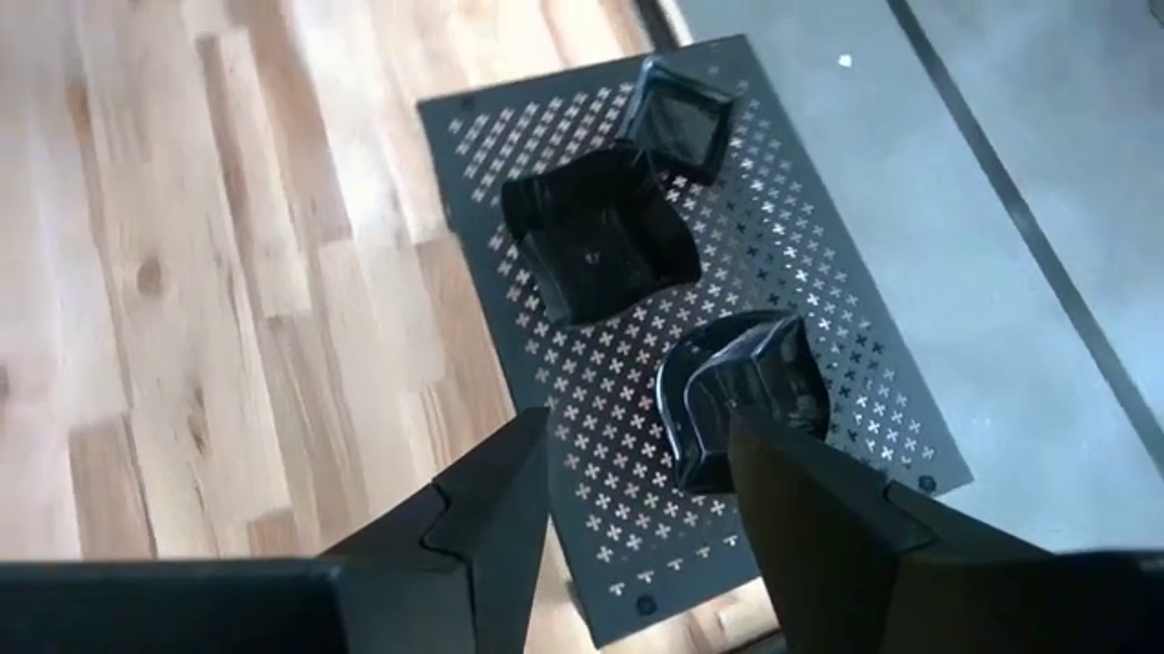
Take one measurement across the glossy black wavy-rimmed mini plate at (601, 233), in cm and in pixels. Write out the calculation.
Actual size ≈ 8.2 cm
Opposite edges: (527, 262), (668, 204)
Size in the image = √((668 - 527)² + (262 - 204)²) = 152 px
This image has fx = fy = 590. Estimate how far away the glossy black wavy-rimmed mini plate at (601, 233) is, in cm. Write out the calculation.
Distance = focal length · actual size / size in the image = 590 · 8.2 / 152 = 31.8 cm
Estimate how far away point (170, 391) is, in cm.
42.8
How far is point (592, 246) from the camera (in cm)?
33.7
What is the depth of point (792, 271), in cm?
35.5
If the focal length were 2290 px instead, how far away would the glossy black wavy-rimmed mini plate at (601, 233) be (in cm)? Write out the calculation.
Distance = focal length · actual size / size in the image = 2290 · 8.2 / 152 = 123.5 cm
